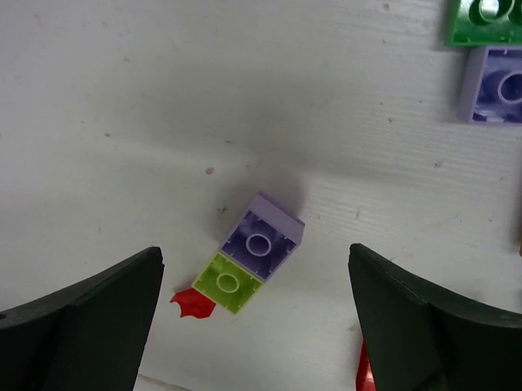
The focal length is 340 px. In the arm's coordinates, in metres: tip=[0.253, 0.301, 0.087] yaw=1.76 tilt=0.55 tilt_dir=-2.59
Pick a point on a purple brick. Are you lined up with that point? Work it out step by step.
Purple brick: at (266, 235)
Spot straight below the gripper: (267, 229)
Error right in the picture ≈ 0.001 m
Error up in the picture ≈ -0.002 m
Picture right, in the arm's axes = (cos(yaw), sin(yaw)) = (cos(1.76), sin(1.76)) = (-0.188, 0.982)
Picture up, in the arm's axes = (-sin(yaw), cos(yaw)) = (-0.982, -0.188)
Move = error right * picture right + error up * picture up = 0.001 * (-0.188, 0.982) + (-0.002) * (-0.982, -0.188) = (0.002, 0.001) m
New position = tip + move = (0.253, 0.301) + (0.002, 0.001) = (0.255, 0.302) m
Distance to move = sqrt(0.002^2 + 0.001^2) = 0.002 m
Lined up (within 0.02 m)? 0.002 < 0.02, so yes
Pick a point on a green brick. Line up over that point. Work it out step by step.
Green brick: at (224, 282)
Spot straight below the gripper: (267, 229)
Error right in the picture ≈ -0.025 m
Error up in the picture ≈ -0.035 m
Picture right, in the arm's axes = (cos(yaw), sin(yaw)) = (cos(1.76), sin(1.76)) = (-0.188, 0.982)
Picture up, in the arm's axes = (-sin(yaw), cos(yaw)) = (-0.982, -0.188)
Move = error right * picture right + error up * picture up = -0.025 * (-0.188, 0.982) + (-0.035) * (-0.982, -0.188) = (0.039, -0.018) m
New position = tip + move = (0.253, 0.301) + (0.039, -0.018) = (0.292, 0.283) m
Distance to move = sqrt(0.039^2 + (-0.018)^2) = 0.043 m
Lined up before moving (within 0.02 m)? 0.043 >= 0.02, so no
